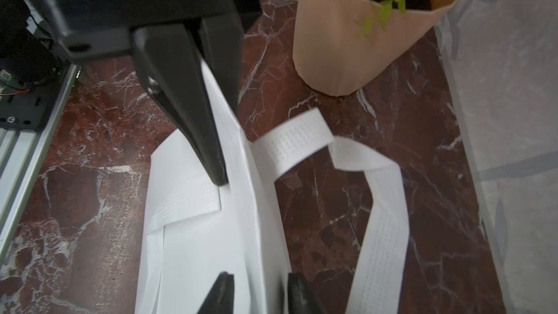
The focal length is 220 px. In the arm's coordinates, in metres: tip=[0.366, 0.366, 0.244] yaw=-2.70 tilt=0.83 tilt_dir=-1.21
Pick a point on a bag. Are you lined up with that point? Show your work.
Bag: pixel (192, 247)
Going straight down, the gripper lands at: (261, 281)
Error right in the picture ≈ -0.045 m
Error up in the picture ≈ 0.012 m
Picture right, in the arm's axes = (cos(yaw), sin(yaw)) = (cos(-2.70), sin(-2.70)) = (-0.904, -0.427)
Picture up, in the arm's axes = (-sin(yaw), cos(yaw)) = (0.427, -0.904)
Move = error right × picture right + error up × picture up = -0.045 × (-0.904, -0.427) + 0.012 × (0.427, -0.904) = (0.046, 0.008) m
Target = tip + move = (0.366, 0.366) + (0.046, 0.008) = (0.412, 0.374) m
Length of the move = √(0.046² + 0.008²) = 0.047 m
Lined up (within 0.02 m)? 0.047 ≥ 0.02, so no
